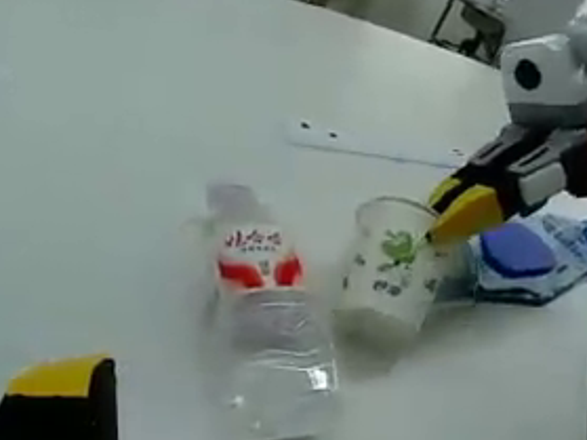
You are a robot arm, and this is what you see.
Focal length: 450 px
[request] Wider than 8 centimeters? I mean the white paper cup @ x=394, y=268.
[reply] no
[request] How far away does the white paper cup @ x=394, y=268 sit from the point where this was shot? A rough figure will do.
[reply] about 27 centimeters
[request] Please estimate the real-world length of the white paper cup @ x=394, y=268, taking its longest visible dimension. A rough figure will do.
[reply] about 10 centimeters
